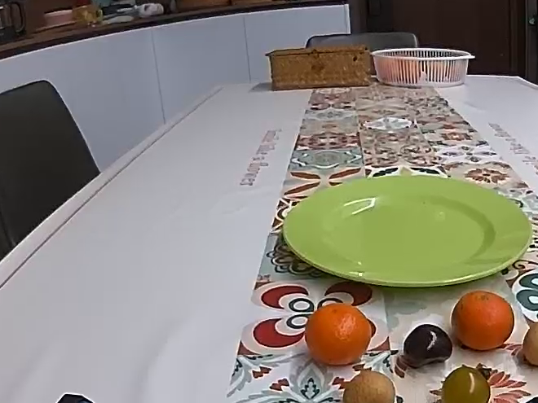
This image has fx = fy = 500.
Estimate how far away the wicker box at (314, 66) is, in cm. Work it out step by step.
Actual size: about 25.3 cm
Edge pixels: (270, 69), (371, 64)
Size in pixels = sqrt((371 - 270)^2 + (69 - 64)^2) = 101 px
Depth = focal length * actual size / size in pixels = 500 * 25.3 / 101 = 125.2 cm
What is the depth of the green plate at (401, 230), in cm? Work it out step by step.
Actual size: about 21.6 cm
Edge pixels: (284, 231), (531, 231)
Size in pixels = 531 - 284 = 247 px
Depth = focal length * actual size / size in pixels = 500 * 21.6 / 247 = 43.7 cm
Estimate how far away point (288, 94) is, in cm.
117.1
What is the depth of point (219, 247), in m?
0.464
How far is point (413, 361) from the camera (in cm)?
29.0
